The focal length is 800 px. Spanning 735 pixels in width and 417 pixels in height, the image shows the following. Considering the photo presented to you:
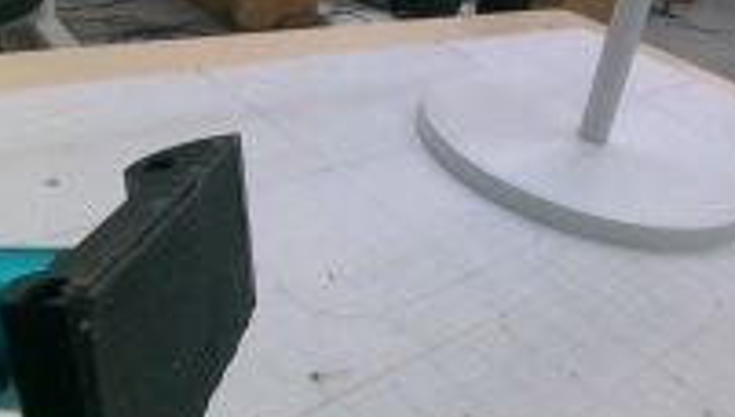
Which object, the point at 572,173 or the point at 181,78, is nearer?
the point at 572,173

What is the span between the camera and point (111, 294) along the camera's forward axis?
6.7 cm

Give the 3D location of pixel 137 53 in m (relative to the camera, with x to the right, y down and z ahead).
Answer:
(-0.137, -0.095, 0.496)

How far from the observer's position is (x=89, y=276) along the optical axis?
2.61 inches

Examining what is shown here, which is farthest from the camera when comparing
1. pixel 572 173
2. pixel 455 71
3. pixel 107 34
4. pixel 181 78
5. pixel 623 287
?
pixel 107 34

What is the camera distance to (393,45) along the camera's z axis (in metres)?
0.58

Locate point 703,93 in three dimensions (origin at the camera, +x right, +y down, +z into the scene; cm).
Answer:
(28.0, -9.5, 62.5)

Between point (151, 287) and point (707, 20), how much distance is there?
4024 mm

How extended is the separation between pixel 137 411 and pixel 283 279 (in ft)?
0.83

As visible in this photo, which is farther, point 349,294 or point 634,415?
point 349,294

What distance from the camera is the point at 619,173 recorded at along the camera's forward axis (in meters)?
0.43

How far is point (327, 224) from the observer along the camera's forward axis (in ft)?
1.20

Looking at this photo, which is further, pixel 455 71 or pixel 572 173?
pixel 455 71

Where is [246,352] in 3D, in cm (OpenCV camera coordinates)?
(-4.0, 4.9, 28.8)

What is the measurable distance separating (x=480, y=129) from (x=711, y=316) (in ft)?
0.55

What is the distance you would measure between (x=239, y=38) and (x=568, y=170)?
247mm

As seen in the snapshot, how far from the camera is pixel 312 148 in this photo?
1.391 ft

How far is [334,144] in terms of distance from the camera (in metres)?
0.43

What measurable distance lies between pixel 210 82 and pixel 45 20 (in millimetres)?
1744

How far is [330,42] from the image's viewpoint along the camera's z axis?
56.7 centimetres

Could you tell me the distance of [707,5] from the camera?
392.3 cm

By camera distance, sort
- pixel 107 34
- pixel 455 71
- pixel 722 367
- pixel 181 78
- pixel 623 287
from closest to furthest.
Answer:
pixel 722 367, pixel 623 287, pixel 181 78, pixel 455 71, pixel 107 34

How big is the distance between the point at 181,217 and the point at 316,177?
1.058 feet
